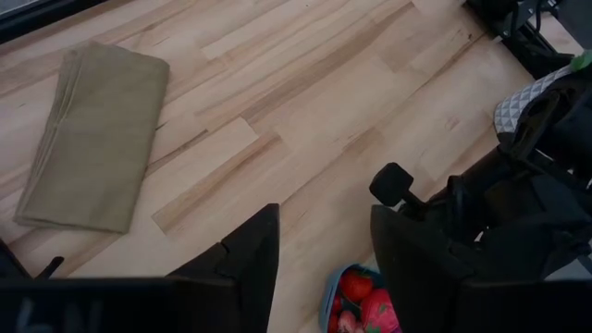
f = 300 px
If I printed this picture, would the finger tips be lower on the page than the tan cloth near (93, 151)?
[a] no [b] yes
[b]

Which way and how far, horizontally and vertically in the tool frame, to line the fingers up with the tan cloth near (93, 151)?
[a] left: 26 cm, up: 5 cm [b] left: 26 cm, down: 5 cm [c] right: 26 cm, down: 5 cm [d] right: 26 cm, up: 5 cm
[b]

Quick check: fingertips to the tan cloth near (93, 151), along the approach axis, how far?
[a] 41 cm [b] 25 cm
[b]

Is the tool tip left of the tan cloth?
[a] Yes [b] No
[b]

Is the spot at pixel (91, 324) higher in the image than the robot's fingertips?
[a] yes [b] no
[b]

